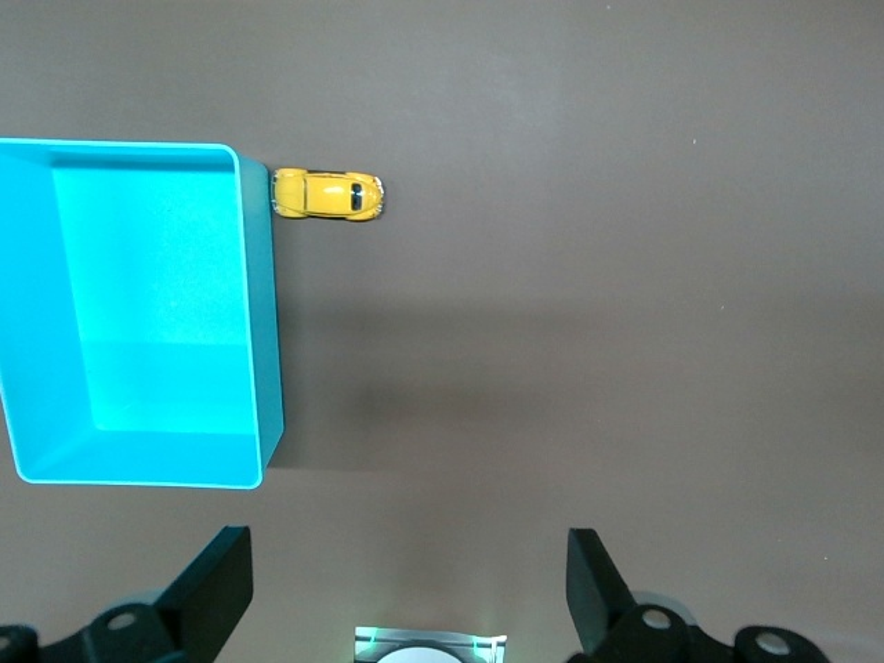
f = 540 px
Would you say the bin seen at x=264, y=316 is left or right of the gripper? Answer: left
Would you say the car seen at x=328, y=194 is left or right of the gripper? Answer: left
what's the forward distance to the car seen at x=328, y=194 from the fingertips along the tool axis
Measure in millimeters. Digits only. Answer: 370
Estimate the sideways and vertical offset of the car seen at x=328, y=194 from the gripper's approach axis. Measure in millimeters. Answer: 105 to the left, then 169 up
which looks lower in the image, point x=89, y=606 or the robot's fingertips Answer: point x=89, y=606
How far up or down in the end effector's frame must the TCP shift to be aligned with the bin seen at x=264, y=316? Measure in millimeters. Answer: 50 up
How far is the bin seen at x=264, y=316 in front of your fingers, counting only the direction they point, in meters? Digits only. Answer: 0.373
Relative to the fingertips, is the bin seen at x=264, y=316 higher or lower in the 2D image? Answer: higher
